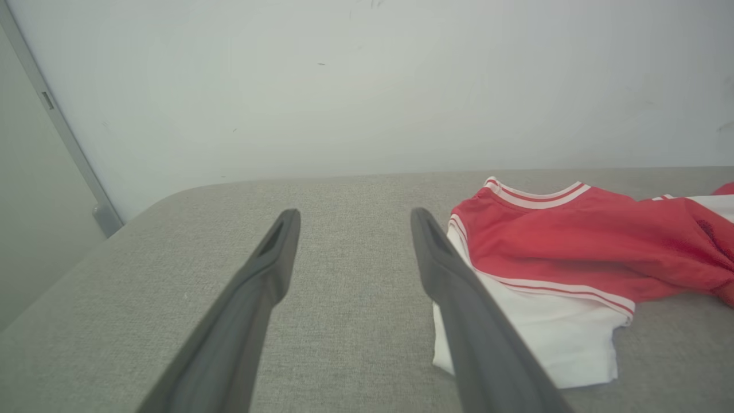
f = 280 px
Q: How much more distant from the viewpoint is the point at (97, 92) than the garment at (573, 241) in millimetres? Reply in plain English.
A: 356 mm, approximately.
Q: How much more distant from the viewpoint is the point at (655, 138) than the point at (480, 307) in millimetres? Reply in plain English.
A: 509 mm, approximately.
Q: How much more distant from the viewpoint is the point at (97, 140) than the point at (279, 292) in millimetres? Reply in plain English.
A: 559 mm, approximately.
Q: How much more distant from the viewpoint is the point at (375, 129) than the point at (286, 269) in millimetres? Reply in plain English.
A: 510 mm, approximately.
